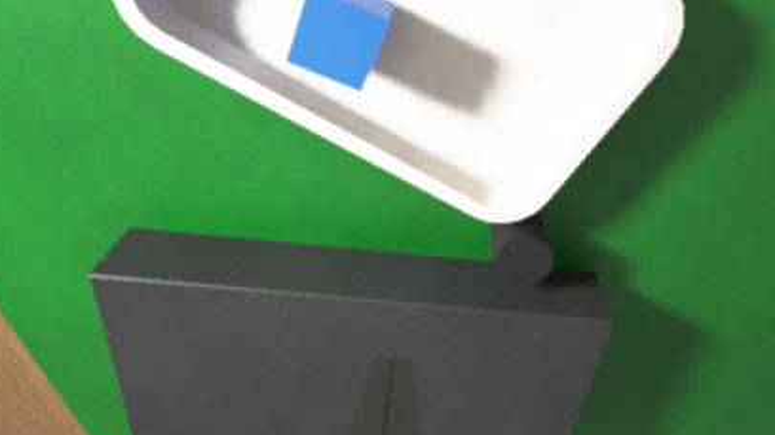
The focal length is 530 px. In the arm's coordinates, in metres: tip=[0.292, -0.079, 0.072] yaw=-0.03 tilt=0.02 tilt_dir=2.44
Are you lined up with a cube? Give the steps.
Cube: at (339, 31)
Where the gripper would land: (416, 128)
Offset right in the picture ≈ -0.025 m
Offset up in the picture ≈ 0.050 m
Picture right, in the arm's axes = (cos(yaw), sin(yaw)) = (cos(-0.03), sin(-0.03)) = (1.000, -0.030)
Picture up, in the arm's axes = (-sin(yaw), cos(yaw)) = (0.030, 1.000)
Move = offset right × picture right + offset up × picture up = -0.025 × (1.000, -0.030) + 0.050 × (0.030, 1.000) = (-0.024, 0.051) m
New position = tip + move = (0.292, -0.079) + (-0.024, 0.051) = (0.268, -0.028) m
Length of the move = √((-0.024)² + 0.051²) = 0.056 m
Lined up (within 0.02 m)? 0.056 ≥ 0.02, so no
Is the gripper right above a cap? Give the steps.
Cap: at (521, 249)
Where the gripper would land: (416, 128)
Offset right in the picture ≈ 0.047 m
Offset up in the picture ≈ -0.050 m
Picture right, in the arm's axes = (cos(yaw), sin(yaw)) = (cos(-0.03), sin(-0.03)) = (1.000, -0.030)
Picture up, in the arm's axes = (-sin(yaw), cos(yaw)) = (0.030, 1.000)
Move = offset right × picture right + offset up × picture up = 0.047 × (1.000, -0.030) + (-0.050) × (0.030, 1.000) = (0.045, -0.051) m
New position = tip + move = (0.292, -0.079) + (0.045, -0.051) = (0.337, -0.130) m
Length of the move = √(0.045² + (-0.051)²) = 0.068 m
Lined up (within 0.02 m)? 0.068 ≥ 0.02, so no
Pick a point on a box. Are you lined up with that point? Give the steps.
Box: at (306, 342)
Where the gripper would land: (416, 128)
Offset right in the picture ≈ -0.054 m
Offset up in the picture ≈ -0.097 m
Picture right, in the arm's axes = (cos(yaw), sin(yaw)) = (cos(-0.03), sin(-0.03)) = (1.000, -0.030)
Picture up, in the arm's axes = (-sin(yaw), cos(yaw)) = (0.030, 1.000)
Move = offset right × picture right + offset up × picture up = -0.054 × (1.000, -0.030) + (-0.097) × (0.030, 1.000) = (-0.057, -0.095) m
New position = tip + move = (0.292, -0.079) + (-0.057, -0.095) = (0.235, -0.174) m
Length of the move = √((-0.057)² + (-0.095)²) = 0.111 m
Lined up (within 0.02 m)? 0.111 ≥ 0.02, so no
